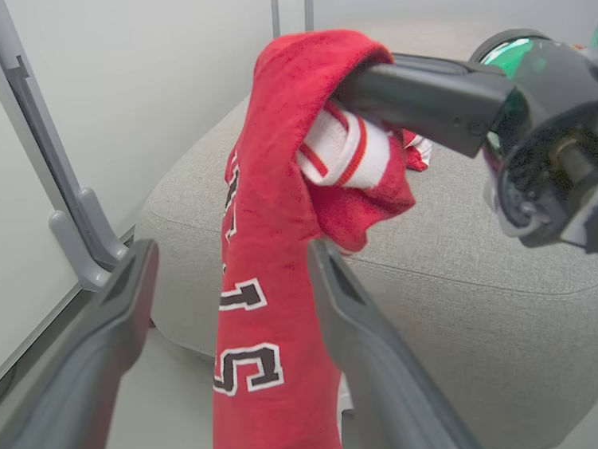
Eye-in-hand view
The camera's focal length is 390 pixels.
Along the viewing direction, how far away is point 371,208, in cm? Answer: roughly 15.1cm
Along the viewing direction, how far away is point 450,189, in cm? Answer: roughly 43.8cm
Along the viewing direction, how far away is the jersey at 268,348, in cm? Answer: roughly 15.8cm
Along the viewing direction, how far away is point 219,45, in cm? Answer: roughly 112.1cm
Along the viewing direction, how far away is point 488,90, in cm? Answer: roughly 13.8cm
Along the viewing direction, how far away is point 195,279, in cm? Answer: roughly 46.8cm
